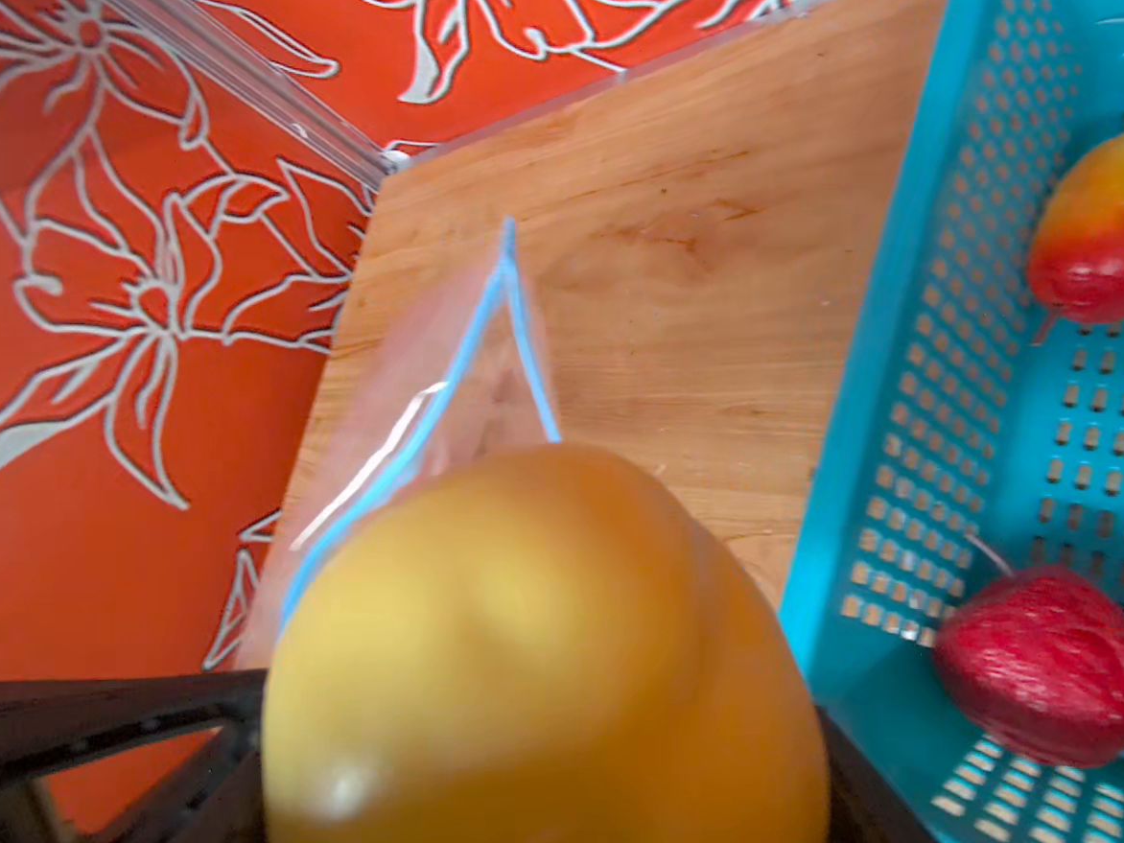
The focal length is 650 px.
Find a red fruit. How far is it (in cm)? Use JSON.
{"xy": [1040, 651], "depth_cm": 20.1}
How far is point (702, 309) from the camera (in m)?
0.403
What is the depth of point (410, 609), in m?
0.064
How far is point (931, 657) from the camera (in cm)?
23.9
